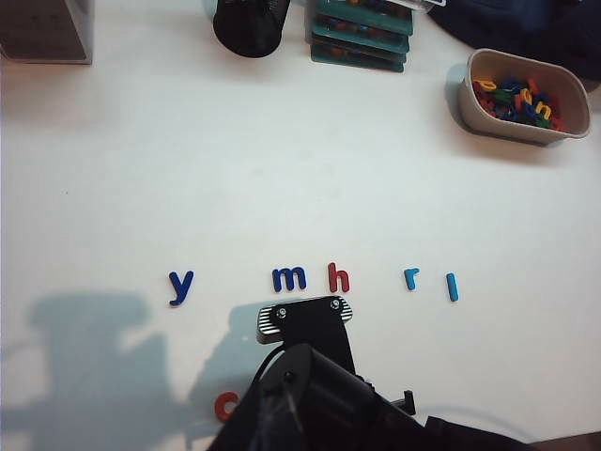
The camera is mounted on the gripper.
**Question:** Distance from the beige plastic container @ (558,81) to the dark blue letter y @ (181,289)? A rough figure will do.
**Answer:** It comes to 57 centimeters.

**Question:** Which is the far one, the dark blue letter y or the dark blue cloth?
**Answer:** Looks like the dark blue cloth.

